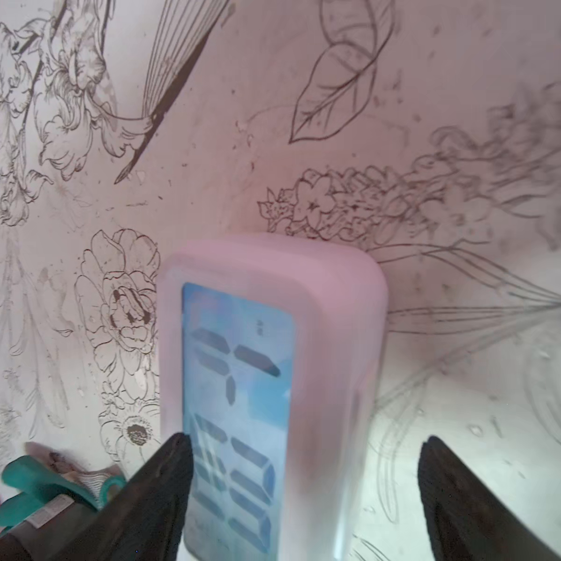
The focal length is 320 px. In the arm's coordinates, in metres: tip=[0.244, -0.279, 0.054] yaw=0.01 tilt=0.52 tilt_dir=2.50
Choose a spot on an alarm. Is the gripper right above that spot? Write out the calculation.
Alarm: at (289, 484)
Where the gripper would land: (306, 453)
Error right in the image ≈ -0.004 m
Error up in the image ≈ -0.009 m
Image right, in the arm's axes = (cos(yaw), sin(yaw)) = (cos(0.01), sin(0.01)) = (1.000, 0.010)
Image up, in the arm's axes = (-sin(yaw), cos(yaw)) = (-0.010, 1.000)
Move = error right * image right + error up * image up = -0.004 * (1.000, 0.010) + (-0.009) * (-0.010, 1.000) = (-0.004, -0.009) m
New position = tip + move = (0.244, -0.279) + (-0.004, -0.009) = (0.240, -0.288) m
Distance to move = sqrt((-0.004)^2 + (-0.009)^2) = 0.010 m
Lined up (within 0.02 m)? 0.010 < 0.02, so yes
